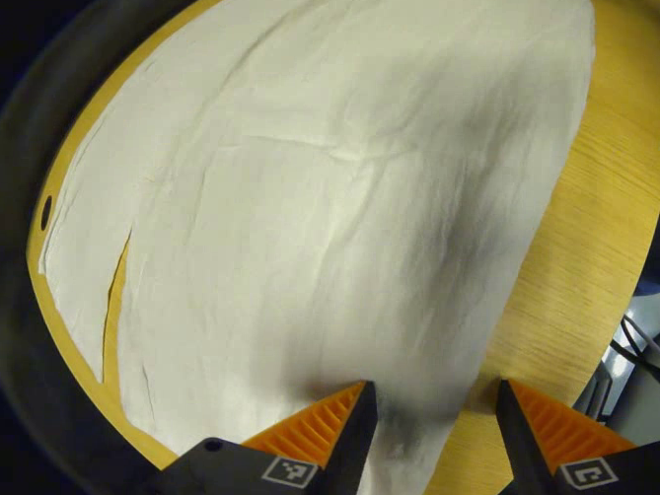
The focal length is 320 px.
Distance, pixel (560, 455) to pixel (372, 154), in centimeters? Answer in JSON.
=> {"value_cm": 18.3}
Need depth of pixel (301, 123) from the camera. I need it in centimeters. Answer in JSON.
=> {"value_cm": 19.2}
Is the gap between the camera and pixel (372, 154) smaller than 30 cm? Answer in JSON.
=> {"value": true}
